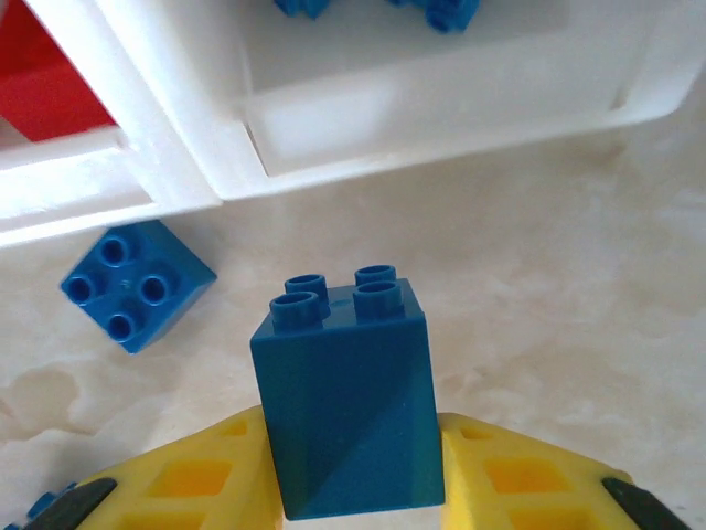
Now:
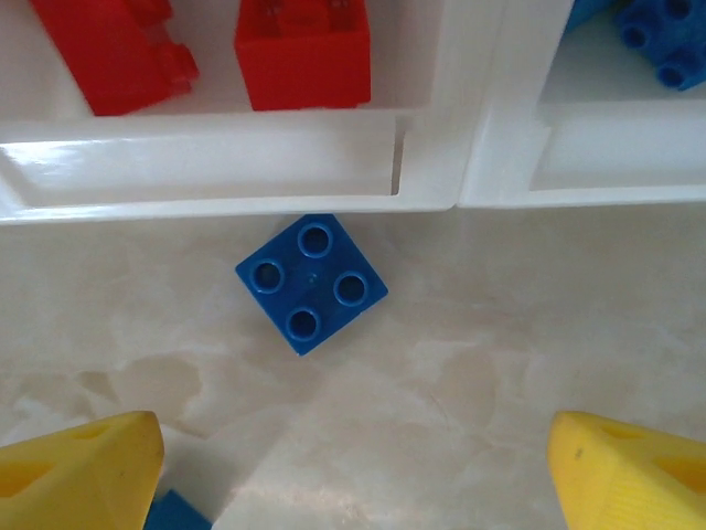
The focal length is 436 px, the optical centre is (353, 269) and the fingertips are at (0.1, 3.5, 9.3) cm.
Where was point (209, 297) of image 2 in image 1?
[68, 310]
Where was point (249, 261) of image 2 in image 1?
[68, 278]
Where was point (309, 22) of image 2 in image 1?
[45, 55]
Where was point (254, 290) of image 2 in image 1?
[77, 304]
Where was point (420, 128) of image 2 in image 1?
[131, 145]
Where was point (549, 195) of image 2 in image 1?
[294, 177]
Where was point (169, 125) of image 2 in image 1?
out of view
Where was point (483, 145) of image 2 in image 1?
[197, 149]
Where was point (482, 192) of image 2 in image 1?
[231, 186]
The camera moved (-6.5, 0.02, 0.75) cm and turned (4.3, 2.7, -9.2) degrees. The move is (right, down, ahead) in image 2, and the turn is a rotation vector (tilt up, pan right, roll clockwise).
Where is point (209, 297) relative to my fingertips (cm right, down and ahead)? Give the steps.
In image 1: (68, 310)
Lens distortion: small
Without the rotation = (68, 310) rotated by (-4.3, -2.7, 9.2) degrees = (30, 295)
Parallax in x = 30 − 209 = -179 px
Pixels from centre = 30 − 353 = -323 px
Depth = (focal length × move right − pixels from centre × move ahead) / parallax = (436 × (-6.5) − (-323) × 0.75) / (-179) = (-2834 − (-242.25)) / (-179) = -2591.75 / (-179) = 14.5 cm
Right of the camera = (x − centre x) × depth / focal length = (209 − 353) × 14.5 / 436 = -4.8 cm
Down from the camera = (y − centre y) × depth / focal length = (297 − 269) × 14.5 / 436 = 0.9 cm
Offset = (right, down, depth) − fingertips = (-4.8, 0.9, 14.5) − (0.1, 3.5, 9.3) = (-4.9, -2.6, 5.2) cm
Would the fingertips close on that exact spot? no
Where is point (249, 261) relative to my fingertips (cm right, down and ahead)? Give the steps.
In image 1: (68, 278)
Lens distortion: small
Without the rotation = (68, 278) rotated by (-4.3, -2.7, 9.2) degrees = (37, 263)
Parallax in x = 37 − 249 = -212 px
Pixels from centre = 37 − 353 = -316 px
Depth = (focal length × move right − pixels from centre × move ahead) / parallax = (436 × (-6.5) − (-316) × 0.75) / (-212) = (-2834 − (-237)) / (-212) = -2597 / (-212) = 12.2 cm
Right of the camera = (x − centre x) × depth / focal length = (249 − 353) × 12.2 / 436 = -2.9 cm
Down from the camera = (y − centre y) × depth / focal length = (261 − 269) × 12.2 / 436 = -0.2 cm
Offset = (right, down, depth) − fingertips = (-2.9, -0.2, 12.2) − (0.1, 3.5, 9.3) = (-3.0, -3.7, 2.9) cm
Would the fingertips close on that exact spot? no
